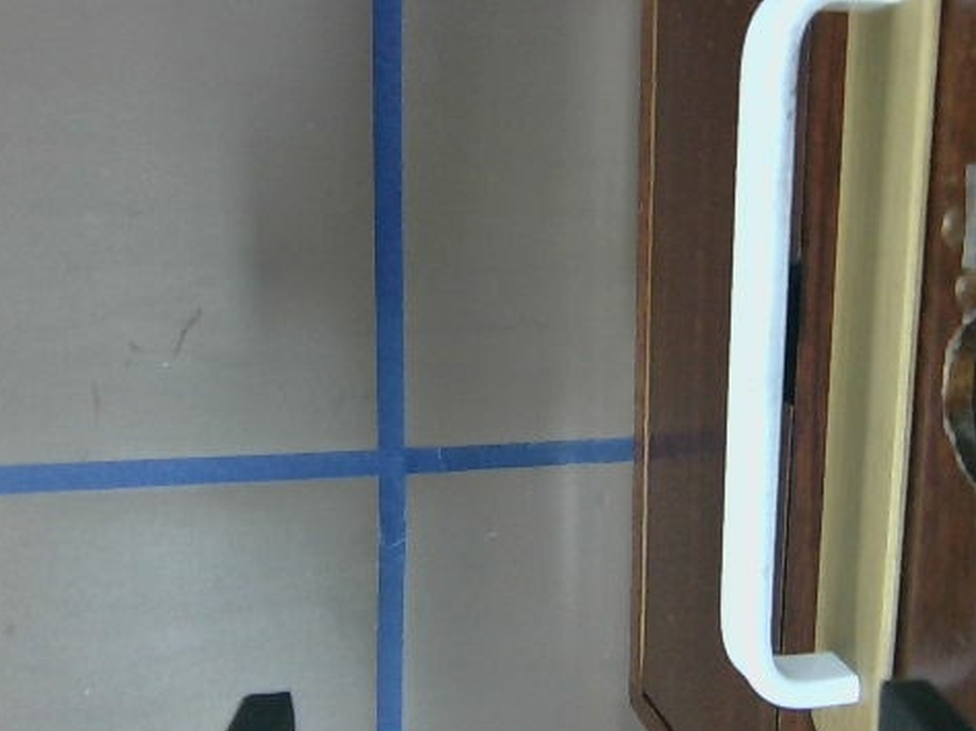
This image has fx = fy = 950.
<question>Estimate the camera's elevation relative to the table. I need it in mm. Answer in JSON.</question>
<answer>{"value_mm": 344}</answer>
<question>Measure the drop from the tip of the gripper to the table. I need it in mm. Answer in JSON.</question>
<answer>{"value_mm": 203}</answer>
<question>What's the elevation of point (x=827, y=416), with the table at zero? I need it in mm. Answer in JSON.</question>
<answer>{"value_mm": 145}</answer>
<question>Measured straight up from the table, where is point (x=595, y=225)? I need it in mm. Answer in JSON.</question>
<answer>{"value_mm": 0}</answer>
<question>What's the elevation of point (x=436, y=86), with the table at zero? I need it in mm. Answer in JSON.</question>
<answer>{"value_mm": 0}</answer>
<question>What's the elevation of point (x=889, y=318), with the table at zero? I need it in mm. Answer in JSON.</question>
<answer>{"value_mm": 165}</answer>
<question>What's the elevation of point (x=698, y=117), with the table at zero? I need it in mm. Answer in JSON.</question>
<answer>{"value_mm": 51}</answer>
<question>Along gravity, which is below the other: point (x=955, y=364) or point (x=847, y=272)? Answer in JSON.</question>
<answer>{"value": "point (x=847, y=272)"}</answer>
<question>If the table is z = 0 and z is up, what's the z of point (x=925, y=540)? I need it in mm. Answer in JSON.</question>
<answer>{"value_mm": 178}</answer>
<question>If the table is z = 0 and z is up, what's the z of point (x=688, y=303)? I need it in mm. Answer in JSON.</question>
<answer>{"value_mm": 46}</answer>
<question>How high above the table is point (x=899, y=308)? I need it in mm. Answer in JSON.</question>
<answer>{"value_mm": 168}</answer>
